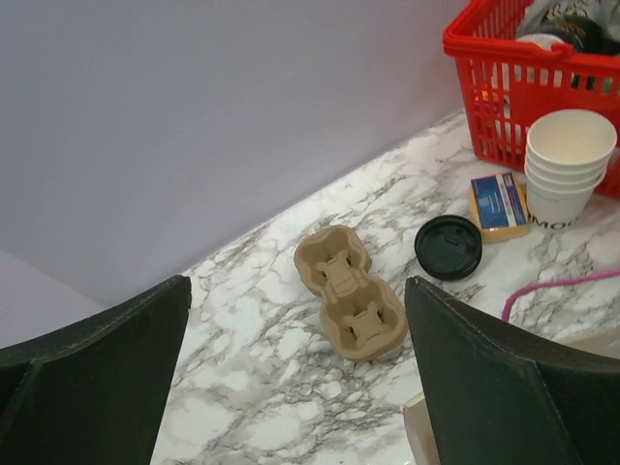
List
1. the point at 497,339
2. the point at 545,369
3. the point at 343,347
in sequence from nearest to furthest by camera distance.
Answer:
the point at 545,369 → the point at 497,339 → the point at 343,347

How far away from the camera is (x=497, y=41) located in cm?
44.9

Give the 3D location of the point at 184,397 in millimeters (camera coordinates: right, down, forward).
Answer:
(-201, 252, 592)

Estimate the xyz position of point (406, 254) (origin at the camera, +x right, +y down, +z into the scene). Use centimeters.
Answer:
(15.0, 2.7, 60.7)

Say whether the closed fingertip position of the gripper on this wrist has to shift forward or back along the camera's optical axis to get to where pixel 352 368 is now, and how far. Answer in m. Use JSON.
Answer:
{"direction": "forward", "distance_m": 0.384}

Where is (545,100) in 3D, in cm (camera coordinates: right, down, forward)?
(29.5, -17.3, 47.5)

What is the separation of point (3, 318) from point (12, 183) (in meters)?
0.184

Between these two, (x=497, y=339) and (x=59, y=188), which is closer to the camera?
(x=497, y=339)

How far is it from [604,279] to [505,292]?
120 mm

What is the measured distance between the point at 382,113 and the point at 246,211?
31.1 cm

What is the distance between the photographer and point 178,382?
611 mm

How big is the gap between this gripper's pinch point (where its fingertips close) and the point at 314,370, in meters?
0.437

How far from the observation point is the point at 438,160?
2.281 ft

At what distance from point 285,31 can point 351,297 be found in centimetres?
38.6

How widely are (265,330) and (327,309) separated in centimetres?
13.7

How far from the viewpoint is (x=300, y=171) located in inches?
28.04

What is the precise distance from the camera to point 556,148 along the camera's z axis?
45.1 centimetres

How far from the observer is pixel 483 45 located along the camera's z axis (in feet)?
1.496

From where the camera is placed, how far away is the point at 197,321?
2.195 ft

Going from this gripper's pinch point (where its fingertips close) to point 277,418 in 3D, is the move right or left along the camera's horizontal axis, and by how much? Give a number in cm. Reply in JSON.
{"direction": "left", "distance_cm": 4.3}

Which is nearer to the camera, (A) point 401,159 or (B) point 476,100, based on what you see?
(B) point 476,100

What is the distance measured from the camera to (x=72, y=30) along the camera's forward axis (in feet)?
1.425

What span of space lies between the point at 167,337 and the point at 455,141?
2.274ft

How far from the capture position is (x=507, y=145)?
58.7 centimetres

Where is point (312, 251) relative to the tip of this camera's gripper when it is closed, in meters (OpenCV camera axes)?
(0.006, 0.004, 0.457)

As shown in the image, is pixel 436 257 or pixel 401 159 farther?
pixel 401 159

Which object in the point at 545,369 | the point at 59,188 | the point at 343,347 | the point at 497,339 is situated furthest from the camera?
the point at 59,188
